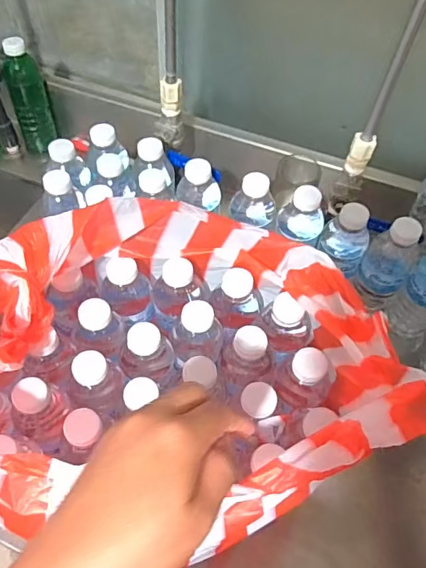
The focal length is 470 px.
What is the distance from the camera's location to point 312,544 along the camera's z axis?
491mm

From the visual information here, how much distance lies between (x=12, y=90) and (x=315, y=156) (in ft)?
1.592

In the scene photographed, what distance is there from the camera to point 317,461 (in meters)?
0.305

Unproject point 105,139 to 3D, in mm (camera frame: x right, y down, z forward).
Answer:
(-139, -183, 615)

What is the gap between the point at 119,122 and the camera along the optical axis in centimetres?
78.4

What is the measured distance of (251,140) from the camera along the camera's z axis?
2.359 feet

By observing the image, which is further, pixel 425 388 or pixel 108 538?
pixel 425 388

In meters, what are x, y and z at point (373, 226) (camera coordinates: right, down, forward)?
(0.195, -0.068, 0.588)

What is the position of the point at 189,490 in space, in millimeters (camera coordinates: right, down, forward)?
(-11, 98, 214)

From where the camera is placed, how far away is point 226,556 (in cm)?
48.6

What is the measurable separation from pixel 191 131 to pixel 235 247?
34.8 cm

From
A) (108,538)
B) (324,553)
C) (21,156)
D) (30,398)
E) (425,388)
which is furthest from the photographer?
(21,156)

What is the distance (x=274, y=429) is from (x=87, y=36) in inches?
30.72

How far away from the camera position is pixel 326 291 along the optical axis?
42.6cm

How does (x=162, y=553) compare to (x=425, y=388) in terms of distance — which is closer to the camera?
(x=162, y=553)

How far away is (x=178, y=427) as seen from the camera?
23.0 cm

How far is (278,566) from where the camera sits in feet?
1.576

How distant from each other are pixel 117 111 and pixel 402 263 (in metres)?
0.494

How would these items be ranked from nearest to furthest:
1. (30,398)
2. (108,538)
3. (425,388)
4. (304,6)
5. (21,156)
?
(108,538) → (425,388) → (30,398) → (304,6) → (21,156)

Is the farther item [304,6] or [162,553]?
[304,6]

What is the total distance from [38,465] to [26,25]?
2.885 ft

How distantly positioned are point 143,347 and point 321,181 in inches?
16.22

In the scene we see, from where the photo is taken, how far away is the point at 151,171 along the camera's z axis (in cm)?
57.5
